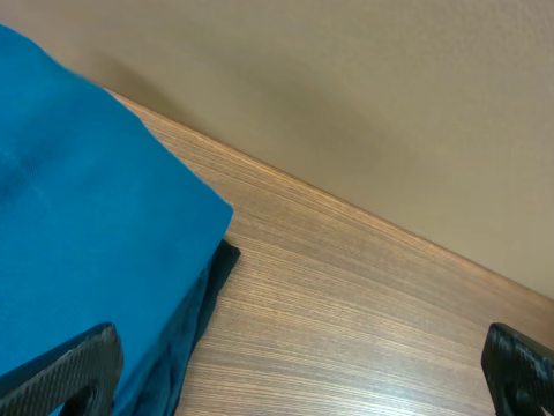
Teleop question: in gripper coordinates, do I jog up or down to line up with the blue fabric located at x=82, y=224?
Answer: Down
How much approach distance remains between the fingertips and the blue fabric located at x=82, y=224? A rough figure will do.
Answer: 123 mm
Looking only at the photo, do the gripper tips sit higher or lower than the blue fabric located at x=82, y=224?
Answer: Lower
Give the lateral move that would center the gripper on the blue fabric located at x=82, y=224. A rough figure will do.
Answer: Left 132 mm
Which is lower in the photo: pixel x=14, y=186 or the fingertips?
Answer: The fingertips
